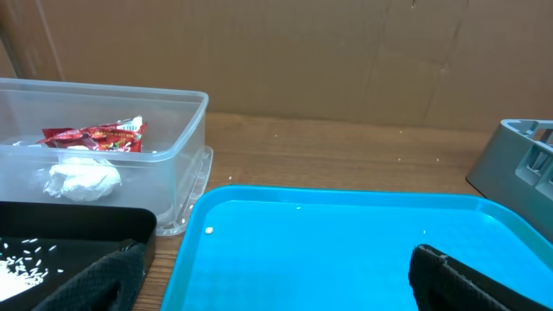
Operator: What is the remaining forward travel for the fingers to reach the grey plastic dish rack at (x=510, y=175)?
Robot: I'd say 261 millimeters.
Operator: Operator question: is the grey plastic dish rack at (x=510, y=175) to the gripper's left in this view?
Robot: Nope
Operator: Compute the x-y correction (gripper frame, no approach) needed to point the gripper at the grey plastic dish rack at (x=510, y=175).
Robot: Shift 319 millimeters right and 119 millimeters down.
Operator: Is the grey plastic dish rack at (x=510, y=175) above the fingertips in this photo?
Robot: Yep.
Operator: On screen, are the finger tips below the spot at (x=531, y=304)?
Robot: Nope.
